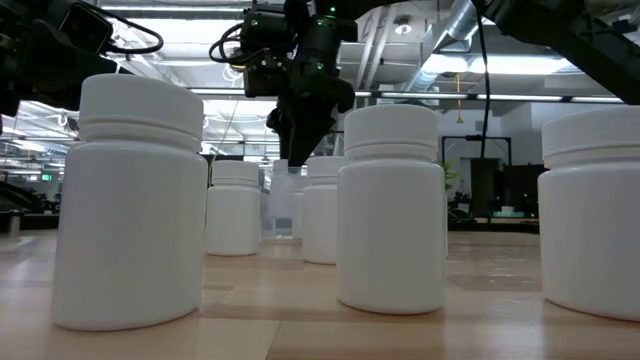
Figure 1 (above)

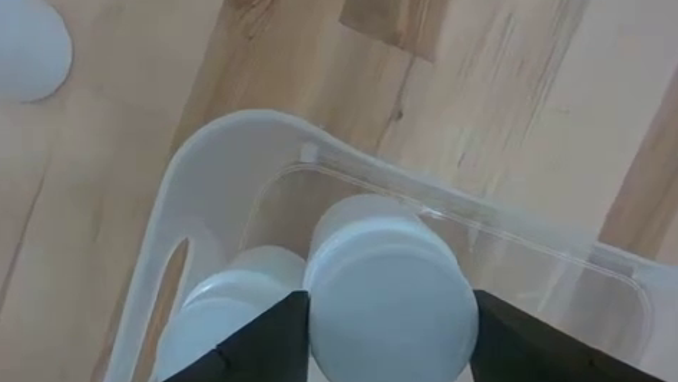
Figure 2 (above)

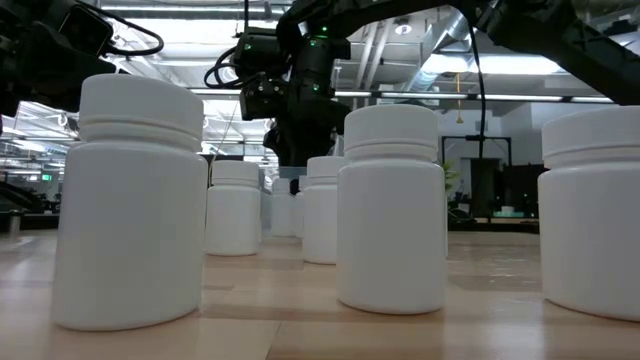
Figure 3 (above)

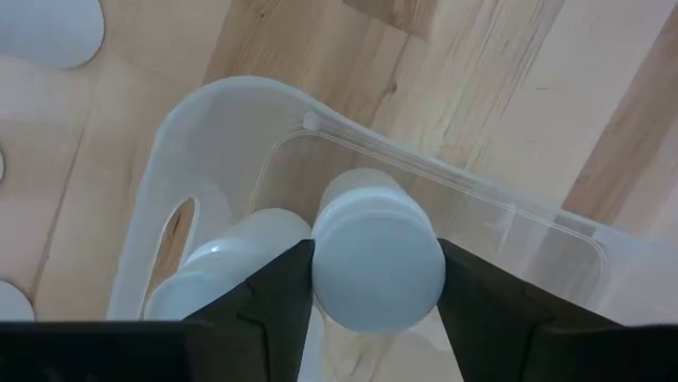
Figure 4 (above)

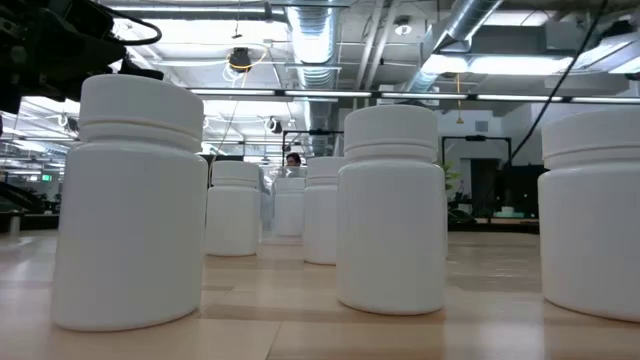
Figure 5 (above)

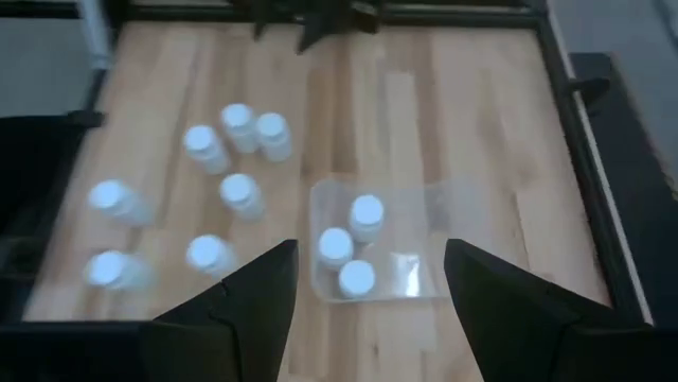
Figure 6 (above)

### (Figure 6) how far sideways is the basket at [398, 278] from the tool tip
0.065 meters right

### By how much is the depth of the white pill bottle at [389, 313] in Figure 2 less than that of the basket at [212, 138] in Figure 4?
0.060 meters

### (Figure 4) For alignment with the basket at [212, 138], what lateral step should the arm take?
0.068 meters left

